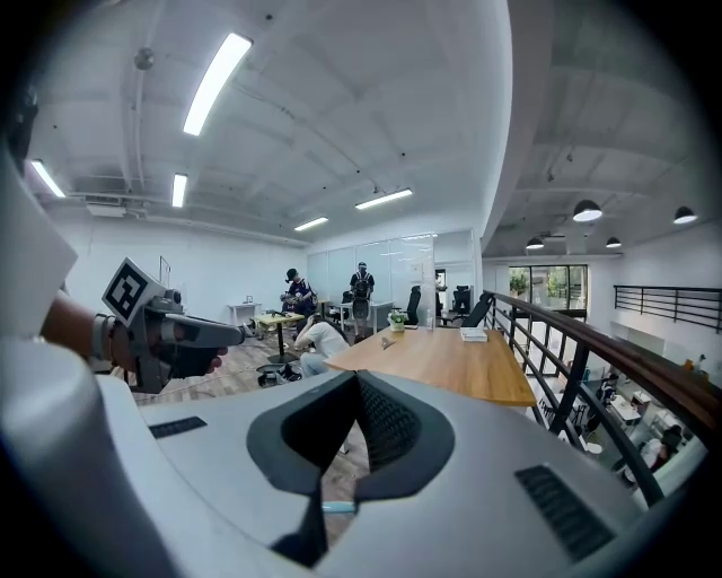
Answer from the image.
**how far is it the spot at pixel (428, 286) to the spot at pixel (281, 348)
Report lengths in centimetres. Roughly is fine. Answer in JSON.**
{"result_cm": 335}

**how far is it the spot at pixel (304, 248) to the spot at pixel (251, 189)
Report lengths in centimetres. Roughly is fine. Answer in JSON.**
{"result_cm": 299}

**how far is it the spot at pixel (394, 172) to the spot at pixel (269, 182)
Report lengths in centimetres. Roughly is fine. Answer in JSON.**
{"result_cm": 304}

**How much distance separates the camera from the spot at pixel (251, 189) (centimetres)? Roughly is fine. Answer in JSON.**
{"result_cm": 372}

